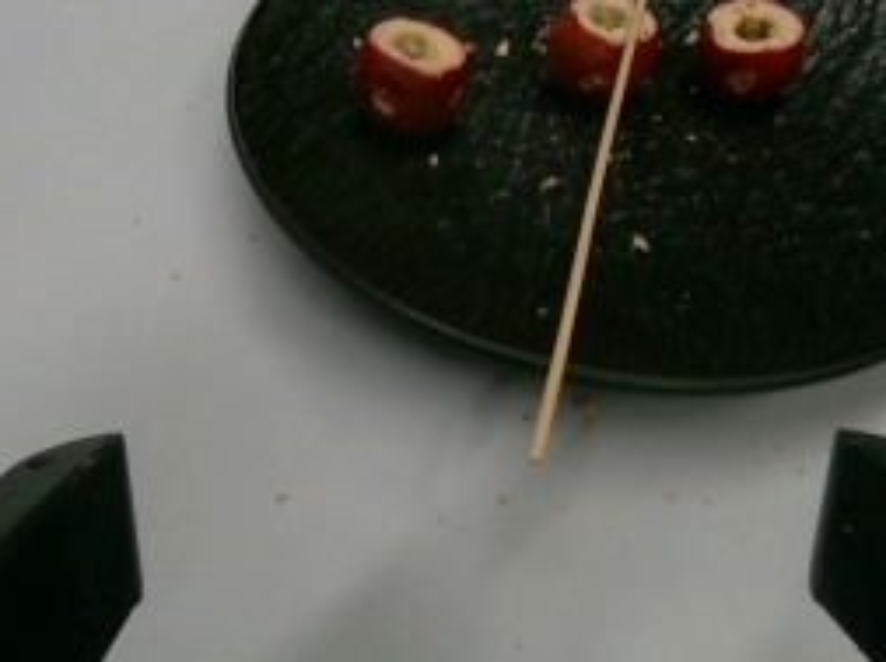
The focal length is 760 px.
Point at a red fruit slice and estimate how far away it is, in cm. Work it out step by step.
Position in the image: (407, 71)
Opposite edges: (355, 63), (464, 90)
Apparent size = √((464 - 355)² + (90 - 63)²) = 112 px
Real size ≈ 2.9 cm
Distance = focal length · real size / apparent size = 760 · 2.9 / 112 = 19.7 cm
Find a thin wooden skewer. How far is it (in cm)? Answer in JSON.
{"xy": [628, 43], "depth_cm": 20.4}
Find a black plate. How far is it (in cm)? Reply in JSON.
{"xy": [821, 208], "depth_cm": 19.7}
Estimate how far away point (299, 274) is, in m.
0.195
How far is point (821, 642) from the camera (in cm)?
14.9
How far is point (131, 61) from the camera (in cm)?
24.0
